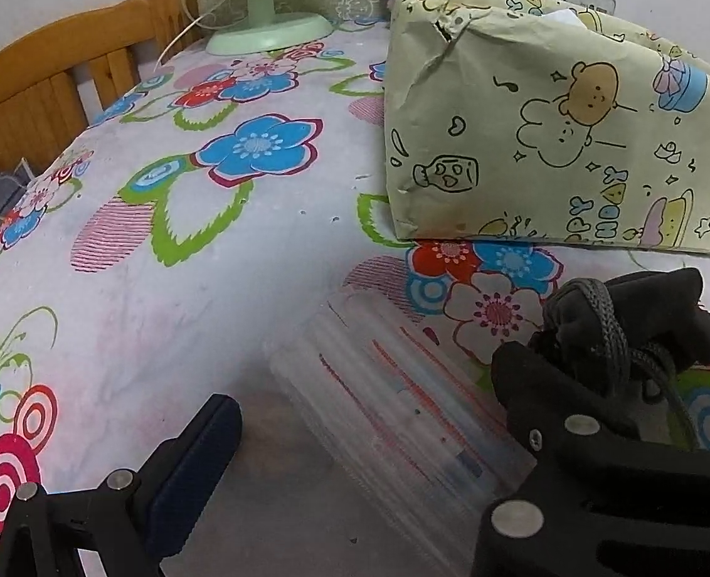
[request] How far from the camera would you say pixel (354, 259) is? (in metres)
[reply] 0.159 m
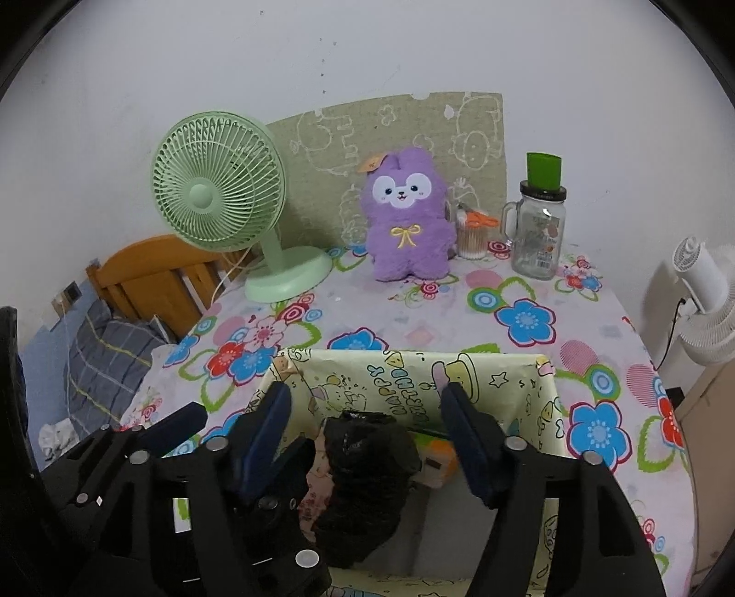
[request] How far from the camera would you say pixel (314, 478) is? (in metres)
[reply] 0.176 m
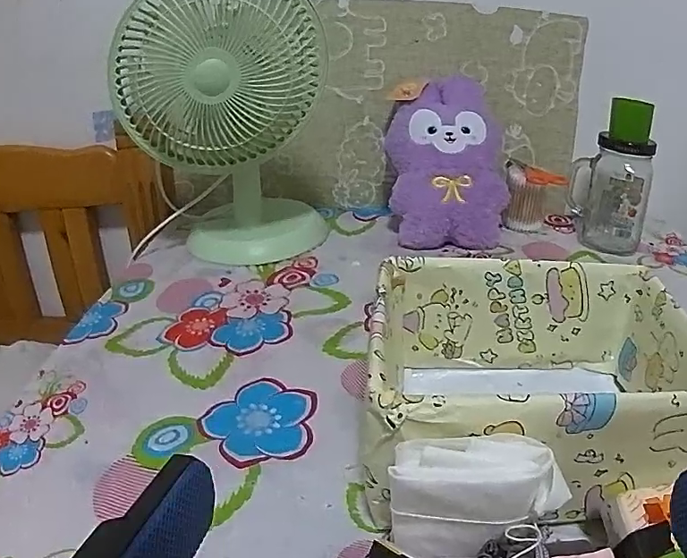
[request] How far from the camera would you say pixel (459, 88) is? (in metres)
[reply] 0.648 m
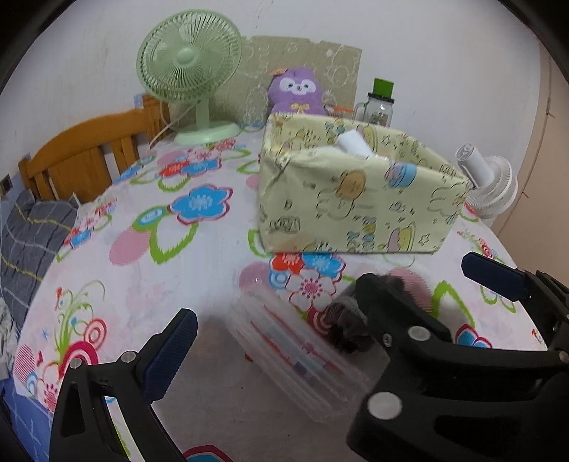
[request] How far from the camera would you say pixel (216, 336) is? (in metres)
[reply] 0.142 m
